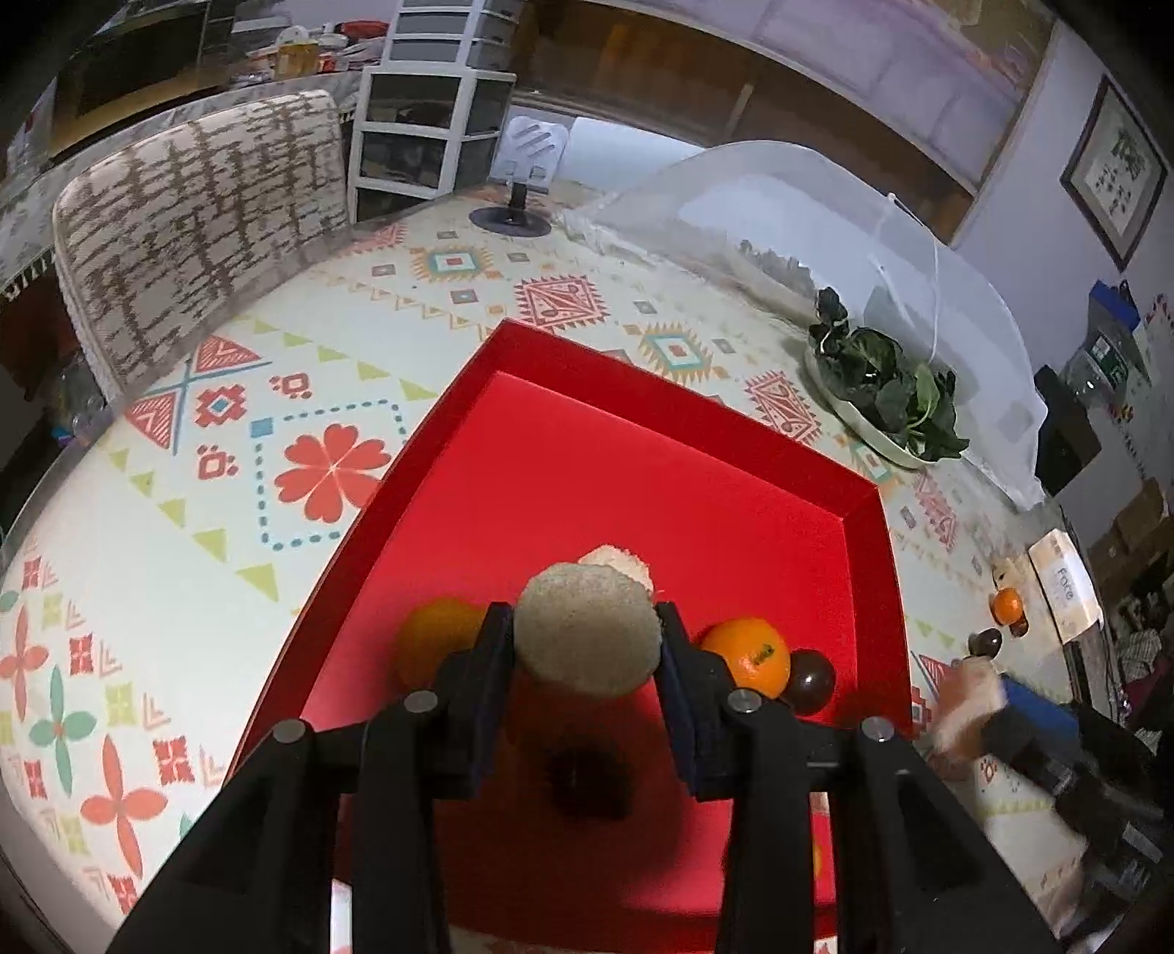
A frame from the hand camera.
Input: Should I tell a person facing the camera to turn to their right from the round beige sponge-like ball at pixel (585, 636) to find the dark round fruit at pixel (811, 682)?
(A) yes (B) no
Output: (B)
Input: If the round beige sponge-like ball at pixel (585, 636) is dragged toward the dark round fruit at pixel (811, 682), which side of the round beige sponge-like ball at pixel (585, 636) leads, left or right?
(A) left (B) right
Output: (B)
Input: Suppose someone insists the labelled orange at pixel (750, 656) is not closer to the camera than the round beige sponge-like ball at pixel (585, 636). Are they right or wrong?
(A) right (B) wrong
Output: (A)
